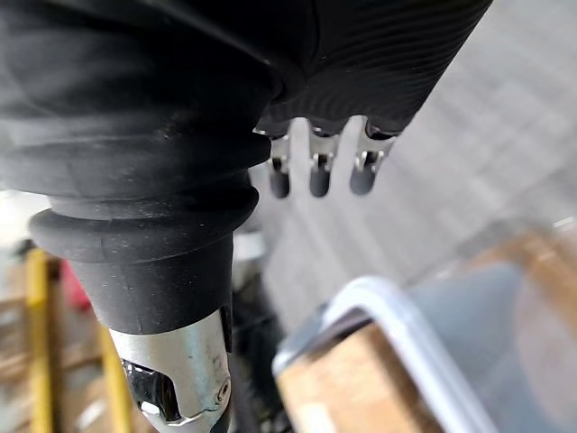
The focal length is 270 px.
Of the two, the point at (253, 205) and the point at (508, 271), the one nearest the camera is the point at (253, 205).
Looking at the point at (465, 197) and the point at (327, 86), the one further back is the point at (465, 197).
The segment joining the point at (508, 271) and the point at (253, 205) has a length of 61.9 cm.
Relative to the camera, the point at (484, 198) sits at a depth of 58.8 cm.
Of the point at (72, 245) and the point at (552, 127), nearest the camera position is the point at (72, 245).
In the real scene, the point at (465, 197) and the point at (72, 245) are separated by 73.3 cm, point to point.
